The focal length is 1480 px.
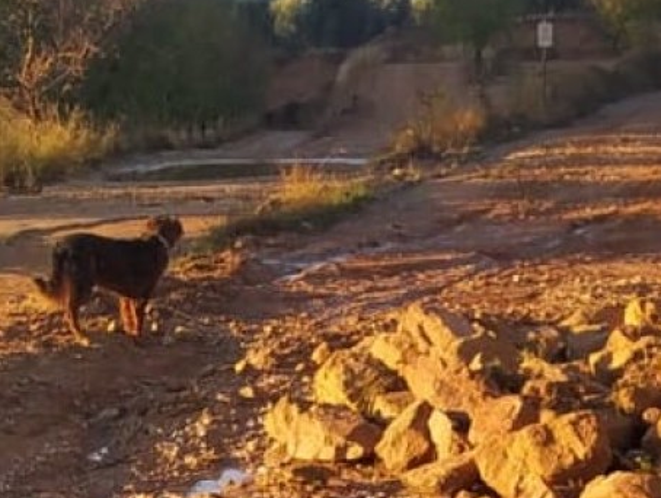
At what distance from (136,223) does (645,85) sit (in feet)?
113

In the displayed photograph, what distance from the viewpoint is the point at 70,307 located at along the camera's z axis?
12605mm

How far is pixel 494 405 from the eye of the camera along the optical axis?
8.62 m

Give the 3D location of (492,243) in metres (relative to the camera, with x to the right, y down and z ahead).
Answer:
(2.05, -0.06, 18.56)

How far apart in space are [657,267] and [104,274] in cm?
631

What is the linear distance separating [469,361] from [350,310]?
15.9ft

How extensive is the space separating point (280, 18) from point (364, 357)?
64215 millimetres

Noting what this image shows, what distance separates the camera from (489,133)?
34607 millimetres

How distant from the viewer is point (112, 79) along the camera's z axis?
42423mm

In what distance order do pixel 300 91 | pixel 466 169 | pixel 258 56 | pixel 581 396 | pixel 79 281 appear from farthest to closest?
pixel 300 91, pixel 258 56, pixel 466 169, pixel 79 281, pixel 581 396

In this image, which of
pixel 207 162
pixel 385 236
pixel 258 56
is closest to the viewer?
pixel 385 236

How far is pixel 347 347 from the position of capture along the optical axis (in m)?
12.2

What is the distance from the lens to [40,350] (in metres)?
12.2

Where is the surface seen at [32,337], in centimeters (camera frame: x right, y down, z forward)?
(-246, 73, 1255)

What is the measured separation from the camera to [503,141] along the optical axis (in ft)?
111

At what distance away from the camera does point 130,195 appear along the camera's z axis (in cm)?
2527

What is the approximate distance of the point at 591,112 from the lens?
42.8 m

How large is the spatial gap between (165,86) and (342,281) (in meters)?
28.4

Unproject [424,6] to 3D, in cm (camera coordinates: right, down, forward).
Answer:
(409, -1055, 6417)

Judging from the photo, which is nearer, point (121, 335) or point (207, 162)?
point (121, 335)

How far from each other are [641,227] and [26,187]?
37.5ft

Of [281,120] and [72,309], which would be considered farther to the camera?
[281,120]

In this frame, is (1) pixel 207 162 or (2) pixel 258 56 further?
(2) pixel 258 56
